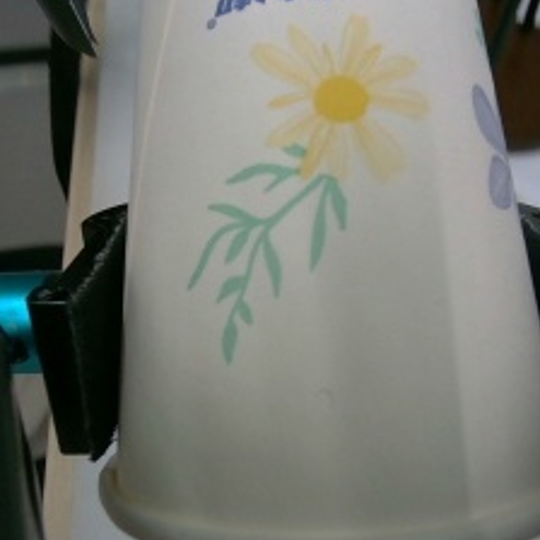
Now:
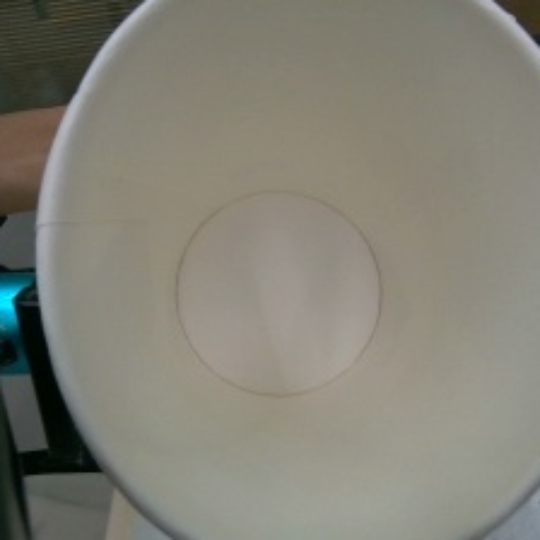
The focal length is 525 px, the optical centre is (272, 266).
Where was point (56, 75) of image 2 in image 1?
out of view
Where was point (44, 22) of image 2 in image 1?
out of view
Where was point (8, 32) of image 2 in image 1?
out of view
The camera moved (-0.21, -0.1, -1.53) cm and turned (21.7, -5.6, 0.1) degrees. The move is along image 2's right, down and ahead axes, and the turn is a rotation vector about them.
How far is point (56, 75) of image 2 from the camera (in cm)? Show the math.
Same point in image 1: out of view, so can't triangulate
Depth by eye ≈ 157.8 cm
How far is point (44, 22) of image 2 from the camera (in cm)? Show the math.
Same point in image 1: out of view, so can't triangulate
Depth by eye ≈ 148.4 cm
